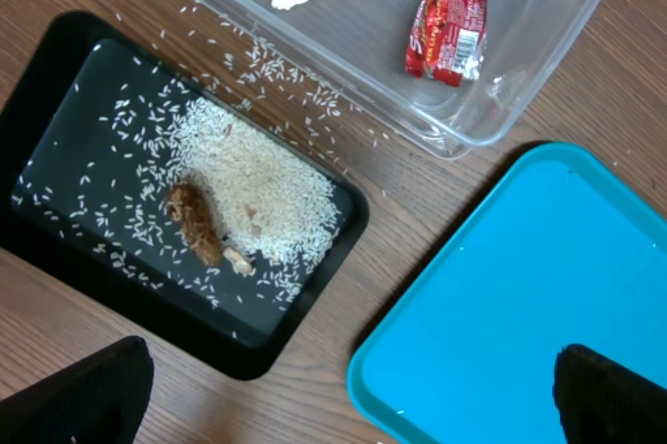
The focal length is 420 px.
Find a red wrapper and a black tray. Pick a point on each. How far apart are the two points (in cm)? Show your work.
Red wrapper: pixel (448, 27), depth ≈ 32.1 cm
Black tray: pixel (48, 136), depth ≈ 33.9 cm
Difference across the image ≈ 32.9 cm
Depth difference = 33.9 − 32.1 = 1.8 cm
Total distance = √(difference across the image² + depth difference²) = √(32.9² + 1.8²) = 32.9 cm
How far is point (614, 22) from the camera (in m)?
0.357
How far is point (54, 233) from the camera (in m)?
0.351
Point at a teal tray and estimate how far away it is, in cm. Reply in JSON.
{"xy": [564, 268], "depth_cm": 38.5}
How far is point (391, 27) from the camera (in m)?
0.344
